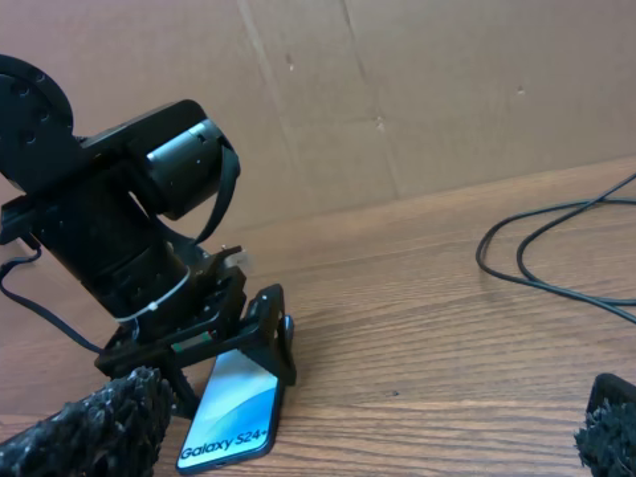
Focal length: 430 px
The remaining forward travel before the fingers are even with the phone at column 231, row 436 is 16 centimetres.
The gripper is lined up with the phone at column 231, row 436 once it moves 12 centimetres left and 20 centimetres down.
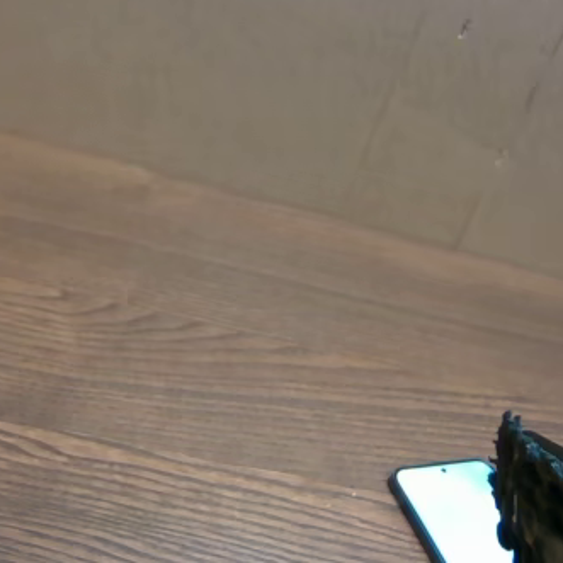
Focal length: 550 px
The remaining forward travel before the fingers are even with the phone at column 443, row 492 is 16 centimetres.
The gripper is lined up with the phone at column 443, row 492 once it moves 12 centimetres right and 19 centimetres down.
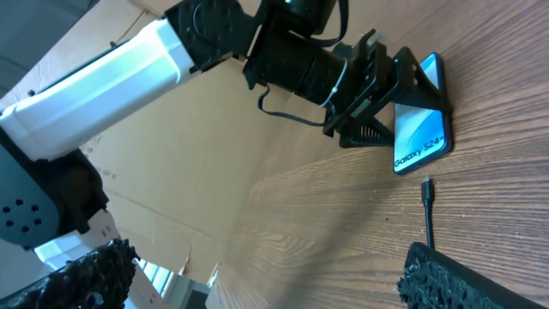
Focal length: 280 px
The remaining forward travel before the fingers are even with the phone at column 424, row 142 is 20 centimetres.
